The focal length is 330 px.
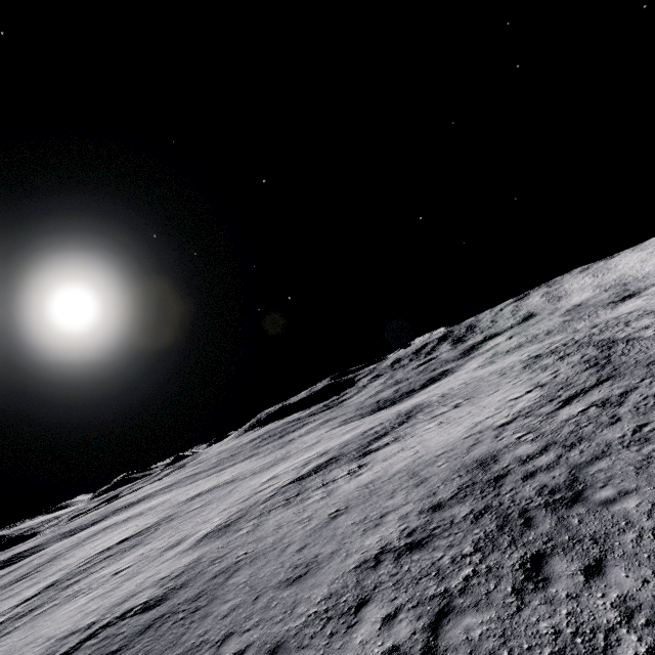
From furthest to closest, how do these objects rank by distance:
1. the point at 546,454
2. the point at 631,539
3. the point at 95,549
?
the point at 95,549 → the point at 546,454 → the point at 631,539

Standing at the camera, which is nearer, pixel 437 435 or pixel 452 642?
pixel 452 642

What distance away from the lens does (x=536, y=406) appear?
15922mm

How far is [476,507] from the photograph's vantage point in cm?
962

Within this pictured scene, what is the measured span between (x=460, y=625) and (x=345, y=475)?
1336 centimetres

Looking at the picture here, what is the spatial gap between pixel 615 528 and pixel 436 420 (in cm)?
1639

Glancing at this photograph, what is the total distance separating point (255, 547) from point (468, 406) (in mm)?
15809

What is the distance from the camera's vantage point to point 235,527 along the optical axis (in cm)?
1872

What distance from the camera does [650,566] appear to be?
560 centimetres

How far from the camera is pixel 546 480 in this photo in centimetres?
936

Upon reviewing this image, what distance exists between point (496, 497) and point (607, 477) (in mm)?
2771

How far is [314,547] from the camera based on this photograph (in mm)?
11750

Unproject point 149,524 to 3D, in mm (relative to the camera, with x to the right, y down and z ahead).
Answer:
(-18197, 20190, 33562)

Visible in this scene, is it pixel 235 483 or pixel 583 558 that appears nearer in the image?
pixel 583 558

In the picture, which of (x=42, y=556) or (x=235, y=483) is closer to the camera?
(x=235, y=483)

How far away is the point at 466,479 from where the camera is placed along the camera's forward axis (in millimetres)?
11625

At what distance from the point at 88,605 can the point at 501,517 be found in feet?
69.1

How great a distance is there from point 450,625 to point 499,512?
3.57 metres

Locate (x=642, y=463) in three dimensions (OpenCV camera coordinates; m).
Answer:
(7.90, 3.40, 8.22)

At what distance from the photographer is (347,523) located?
12438mm

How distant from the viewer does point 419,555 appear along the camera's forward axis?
865 cm

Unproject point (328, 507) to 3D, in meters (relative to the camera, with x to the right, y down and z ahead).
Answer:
(0.02, 8.28, 15.09)

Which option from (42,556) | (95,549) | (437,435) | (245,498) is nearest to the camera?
(437,435)
